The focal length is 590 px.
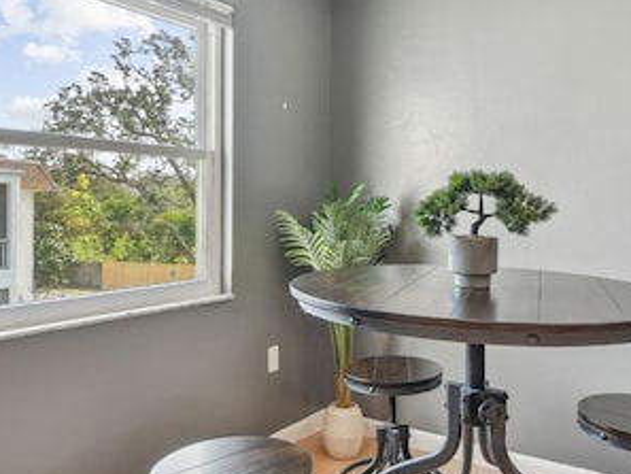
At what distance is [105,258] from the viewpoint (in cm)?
229

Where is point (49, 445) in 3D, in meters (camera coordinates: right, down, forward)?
(-0.88, 0.69, 2.07)

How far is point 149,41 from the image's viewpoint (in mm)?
2415

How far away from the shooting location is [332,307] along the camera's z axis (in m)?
1.39

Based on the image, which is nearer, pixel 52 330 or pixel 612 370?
pixel 52 330

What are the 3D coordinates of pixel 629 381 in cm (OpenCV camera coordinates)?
(131, 59, 247)

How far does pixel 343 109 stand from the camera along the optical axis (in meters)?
3.28

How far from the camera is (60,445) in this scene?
6.91 feet

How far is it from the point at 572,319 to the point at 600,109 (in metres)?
1.62

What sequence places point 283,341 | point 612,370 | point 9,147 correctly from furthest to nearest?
point 283,341
point 612,370
point 9,147

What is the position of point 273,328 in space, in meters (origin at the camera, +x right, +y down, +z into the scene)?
(-0.21, 0.45, 3.01)

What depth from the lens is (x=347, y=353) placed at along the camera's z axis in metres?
3.10

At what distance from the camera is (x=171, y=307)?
97.2 inches

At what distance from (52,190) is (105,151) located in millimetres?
256

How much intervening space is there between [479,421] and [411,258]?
1572 millimetres

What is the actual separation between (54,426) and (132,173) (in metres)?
0.95

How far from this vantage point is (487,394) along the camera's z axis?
5.11ft

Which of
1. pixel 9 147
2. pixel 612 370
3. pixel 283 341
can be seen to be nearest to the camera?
pixel 9 147

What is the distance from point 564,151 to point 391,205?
897 millimetres

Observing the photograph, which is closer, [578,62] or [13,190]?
[13,190]

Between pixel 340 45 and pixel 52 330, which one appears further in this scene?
pixel 340 45

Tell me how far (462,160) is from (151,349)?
1663 millimetres

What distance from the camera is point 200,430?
262 centimetres
